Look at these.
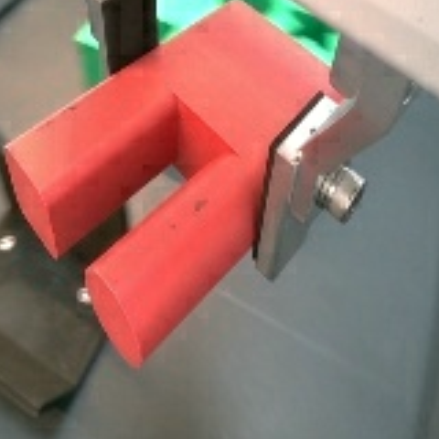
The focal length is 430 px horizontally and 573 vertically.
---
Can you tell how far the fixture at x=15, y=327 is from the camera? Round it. approximately 29 cm
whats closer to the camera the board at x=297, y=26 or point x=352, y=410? point x=352, y=410
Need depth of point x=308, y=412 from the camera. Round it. approximately 28 cm
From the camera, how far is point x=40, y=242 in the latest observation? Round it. approximately 32 cm
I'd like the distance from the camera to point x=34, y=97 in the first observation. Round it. approximately 42 cm
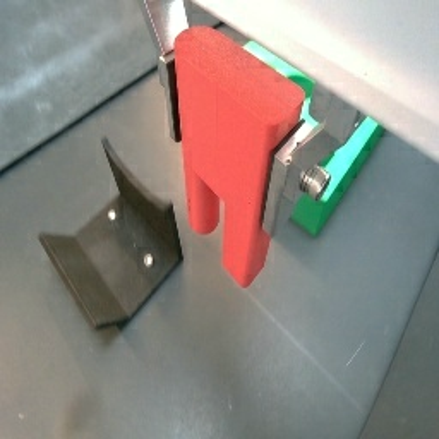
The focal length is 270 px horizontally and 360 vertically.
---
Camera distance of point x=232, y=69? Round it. approximately 11 cm
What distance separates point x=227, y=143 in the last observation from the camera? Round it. approximately 12 cm
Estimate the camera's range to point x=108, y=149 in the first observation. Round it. approximately 13 cm
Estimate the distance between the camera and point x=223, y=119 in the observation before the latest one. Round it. approximately 14 cm
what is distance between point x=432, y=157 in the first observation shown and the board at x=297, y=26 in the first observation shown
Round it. approximately 15 cm
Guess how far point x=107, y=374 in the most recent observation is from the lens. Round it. approximately 26 cm
